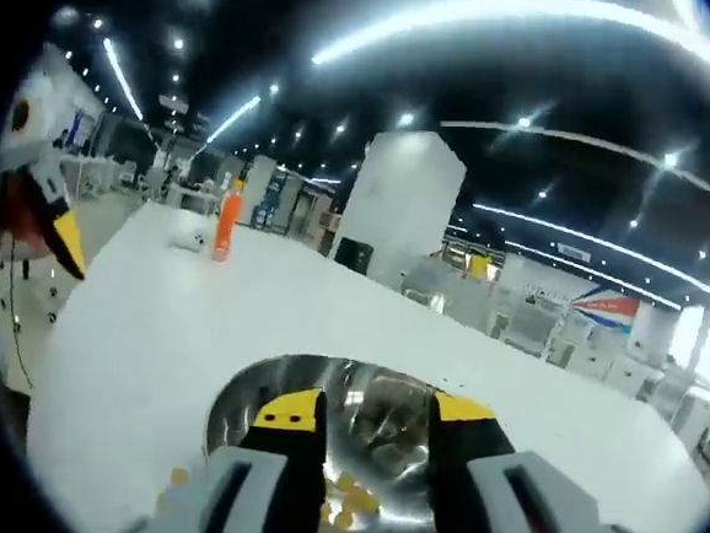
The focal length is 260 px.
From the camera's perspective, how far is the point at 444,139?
3215 millimetres

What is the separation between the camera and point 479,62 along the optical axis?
159.9 centimetres

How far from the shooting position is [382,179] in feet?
10.727

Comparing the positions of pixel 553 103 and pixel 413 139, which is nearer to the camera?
pixel 553 103

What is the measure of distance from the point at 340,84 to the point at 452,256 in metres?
2.596

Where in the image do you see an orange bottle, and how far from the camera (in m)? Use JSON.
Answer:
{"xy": [227, 220], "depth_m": 0.668}

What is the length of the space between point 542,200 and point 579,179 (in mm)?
1100

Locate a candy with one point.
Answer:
(179, 475)

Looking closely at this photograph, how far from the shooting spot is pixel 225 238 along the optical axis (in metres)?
0.679

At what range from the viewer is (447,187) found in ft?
11.171

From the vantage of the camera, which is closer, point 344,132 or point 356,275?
point 356,275

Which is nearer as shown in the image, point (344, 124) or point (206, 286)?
point (206, 286)

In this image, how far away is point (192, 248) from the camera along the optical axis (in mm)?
671

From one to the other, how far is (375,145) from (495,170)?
1902mm

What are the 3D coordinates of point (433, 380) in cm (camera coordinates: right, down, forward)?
(13.5, 20.2, 41.1)

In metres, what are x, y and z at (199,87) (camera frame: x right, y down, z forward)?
(-3.073, -3.379, 3.386)

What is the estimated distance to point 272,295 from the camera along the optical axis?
59.1 centimetres

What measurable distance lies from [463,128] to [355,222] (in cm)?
193.1

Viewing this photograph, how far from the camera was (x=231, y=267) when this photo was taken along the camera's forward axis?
0.680 m
